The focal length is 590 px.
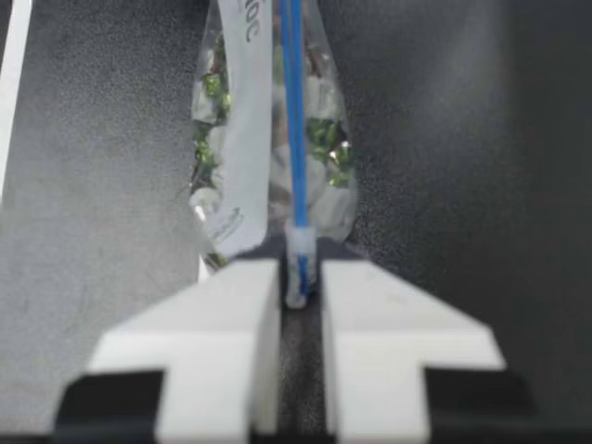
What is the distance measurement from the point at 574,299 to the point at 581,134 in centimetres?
9.1

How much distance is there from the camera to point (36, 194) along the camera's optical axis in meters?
0.277

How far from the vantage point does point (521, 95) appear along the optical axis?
31.7 centimetres

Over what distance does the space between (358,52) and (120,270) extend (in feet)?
0.545

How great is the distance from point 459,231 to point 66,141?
7.79 inches

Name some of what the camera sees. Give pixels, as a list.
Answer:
- slider (296, 244)

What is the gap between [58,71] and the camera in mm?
294

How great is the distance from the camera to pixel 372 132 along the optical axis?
30.3 cm

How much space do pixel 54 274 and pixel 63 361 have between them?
0.130 feet

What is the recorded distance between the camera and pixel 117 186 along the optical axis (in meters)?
0.280

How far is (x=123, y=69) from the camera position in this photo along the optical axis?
296 millimetres

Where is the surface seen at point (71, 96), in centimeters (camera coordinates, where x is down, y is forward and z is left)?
(-6.6, 29.1, 10.9)

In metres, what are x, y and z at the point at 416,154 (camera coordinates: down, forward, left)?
(-0.039, 0.302, -0.063)

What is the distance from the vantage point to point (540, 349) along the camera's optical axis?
282 millimetres

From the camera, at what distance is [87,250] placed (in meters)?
0.271
